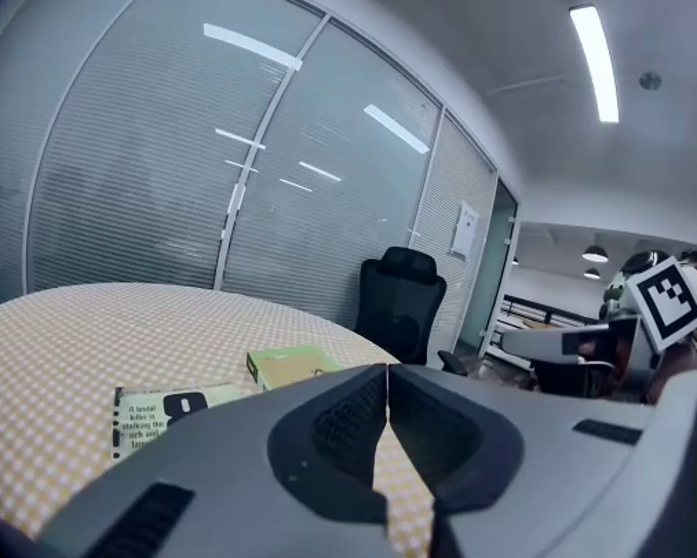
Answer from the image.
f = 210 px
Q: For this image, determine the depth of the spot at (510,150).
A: Somewhere near 1.943m.
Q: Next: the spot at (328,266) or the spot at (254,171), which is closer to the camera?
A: Pretty sure it's the spot at (254,171).
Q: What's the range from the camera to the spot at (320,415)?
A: Maybe 0.071m.
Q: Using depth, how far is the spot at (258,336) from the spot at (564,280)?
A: 4.475m or so.
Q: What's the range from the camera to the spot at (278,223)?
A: 0.997m.
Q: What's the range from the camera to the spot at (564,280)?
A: Close to 2.525m.
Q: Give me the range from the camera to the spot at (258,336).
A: About 0.519m from the camera.
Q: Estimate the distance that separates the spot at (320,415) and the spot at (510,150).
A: Roughly 3.312m in a straight line.
